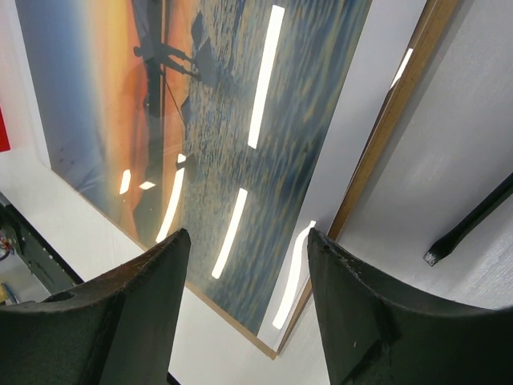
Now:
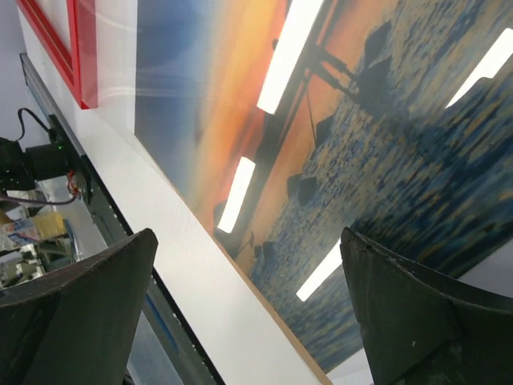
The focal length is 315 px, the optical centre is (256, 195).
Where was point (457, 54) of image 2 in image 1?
[244, 24]
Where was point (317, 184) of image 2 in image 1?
[196, 159]
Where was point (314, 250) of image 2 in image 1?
[212, 220]
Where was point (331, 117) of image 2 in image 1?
[187, 98]
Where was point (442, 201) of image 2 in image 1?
[273, 139]
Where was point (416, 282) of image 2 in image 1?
on the gripper
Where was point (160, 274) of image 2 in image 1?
hidden
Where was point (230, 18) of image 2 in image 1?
[99, 38]
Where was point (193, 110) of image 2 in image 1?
[93, 128]
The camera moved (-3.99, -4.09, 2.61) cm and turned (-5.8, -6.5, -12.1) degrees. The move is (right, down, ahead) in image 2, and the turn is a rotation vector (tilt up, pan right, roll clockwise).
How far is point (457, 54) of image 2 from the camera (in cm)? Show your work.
Match in image 1: (244, 24)
Lens distortion: small
Corrected for the turn = (244, 24) rotated by (5.8, 6.5, 12.1) degrees = (322, -16)
Shift in x = 322 - 457 = -135 px
Pixels from centre = 322 - 256 = 66 px
Depth = (focal length · move right - pixels from centre · move ahead) / shift = (315 · (-3.99) - 66 · 2.61) / (-135) = (-1256.85 - 172.26) / (-135) = -1429.11 / (-135) = 10.6 cm
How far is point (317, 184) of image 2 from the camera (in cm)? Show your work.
Match in image 1: (196, 159)
Lens distortion: small
Corrected for the turn = (196, 159) rotated by (5.8, 6.5, 12.1) degrees = (244, 119)
Shift in x = 244 - 317 = -73 px
Pixels from centre = 244 - 256 = -12 px
Depth = (focal length · move right - pixels from centre · move ahead) / shift = (315 · (-3.99) - (-12) · 2.61) / (-73) = (-1256.85 - (-31.32)) / (-73) = -1225.53 / (-73) = 16.8 cm
